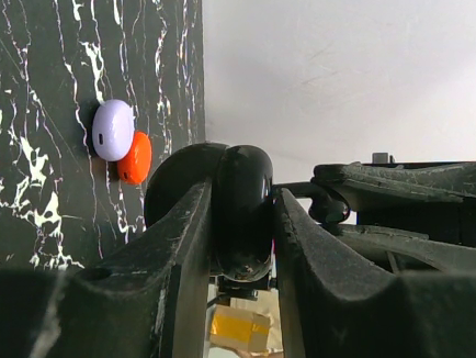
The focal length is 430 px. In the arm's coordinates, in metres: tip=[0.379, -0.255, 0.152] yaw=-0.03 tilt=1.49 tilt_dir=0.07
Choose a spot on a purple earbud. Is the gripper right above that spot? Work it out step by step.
Purple earbud: at (113, 124)
Spot straight below the gripper: (160, 188)
Gap right in the image ≈ 0.141 m, after correcting for the viewing angle (in raw pixels, the point is left of the landing spot)
Gap up in the image ≈ -0.105 m, after correcting for the viewing angle (in raw pixels, the point is above the landing spot)
Image right, in the arm's axes = (cos(yaw), sin(yaw)) = (cos(-0.03), sin(-0.03)) = (1.000, -0.030)
Image up, in the arm's axes = (-sin(yaw), cos(yaw)) = (0.030, 1.000)
Move = gap right · image right + gap up · image up = 0.141 · (1.000, -0.030) + (-0.105) · (0.030, 1.000) = (0.138, -0.109) m
Target = tip + move = (0.379, -0.255) + (0.138, -0.109) = (0.517, -0.364) m
Distance to move = √(0.138² + (-0.109)²) = 0.176 m
Lined up (within 0.02 m)? 0.176 ≥ 0.02, so no
